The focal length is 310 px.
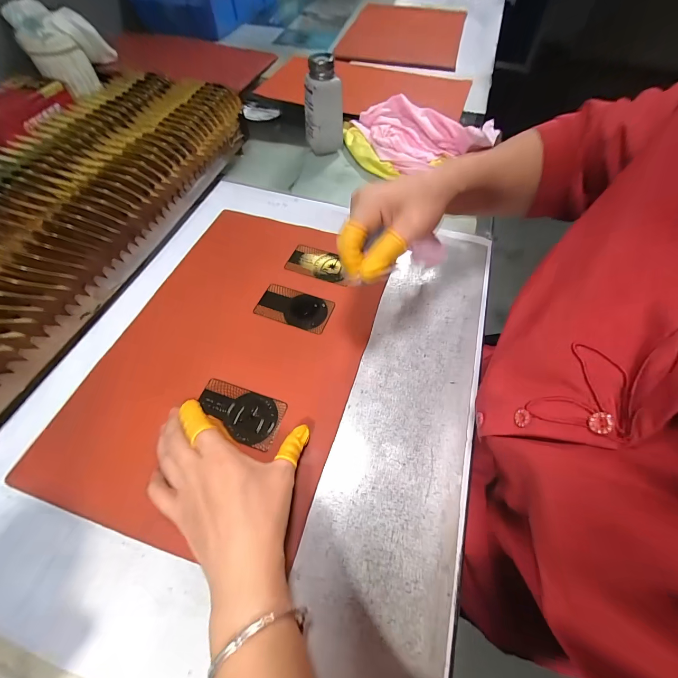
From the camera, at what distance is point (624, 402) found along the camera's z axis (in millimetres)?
165

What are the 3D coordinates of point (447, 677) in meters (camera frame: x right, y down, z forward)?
(0.075, 0.233, 0.212)

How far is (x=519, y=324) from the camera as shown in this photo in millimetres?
237

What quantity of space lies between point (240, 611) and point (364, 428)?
164mm

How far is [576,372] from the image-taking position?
7.56 inches

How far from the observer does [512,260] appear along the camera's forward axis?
4.243 feet

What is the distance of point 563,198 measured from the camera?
0.312 meters

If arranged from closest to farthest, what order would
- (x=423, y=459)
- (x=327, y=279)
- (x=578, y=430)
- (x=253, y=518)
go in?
(x=578, y=430)
(x=253, y=518)
(x=423, y=459)
(x=327, y=279)

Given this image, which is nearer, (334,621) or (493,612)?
(334,621)

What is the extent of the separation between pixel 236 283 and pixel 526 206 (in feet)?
1.127

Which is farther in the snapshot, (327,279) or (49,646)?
(327,279)

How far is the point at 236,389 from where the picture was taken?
1.018 feet

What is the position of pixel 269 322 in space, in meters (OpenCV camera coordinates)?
(-0.079, -0.018, 0.350)

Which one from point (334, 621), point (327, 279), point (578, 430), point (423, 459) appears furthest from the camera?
point (327, 279)

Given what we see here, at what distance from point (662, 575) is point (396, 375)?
8.83 inches

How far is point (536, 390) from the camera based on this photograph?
0.213 m

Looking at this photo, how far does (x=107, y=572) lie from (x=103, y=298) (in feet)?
0.884

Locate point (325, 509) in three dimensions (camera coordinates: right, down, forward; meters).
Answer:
(-0.012, 0.145, 0.262)

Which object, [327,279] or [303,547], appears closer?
[303,547]

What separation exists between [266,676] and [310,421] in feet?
0.536

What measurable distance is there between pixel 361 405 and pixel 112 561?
237 mm

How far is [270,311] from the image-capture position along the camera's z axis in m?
0.359

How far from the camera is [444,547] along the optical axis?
0.812ft
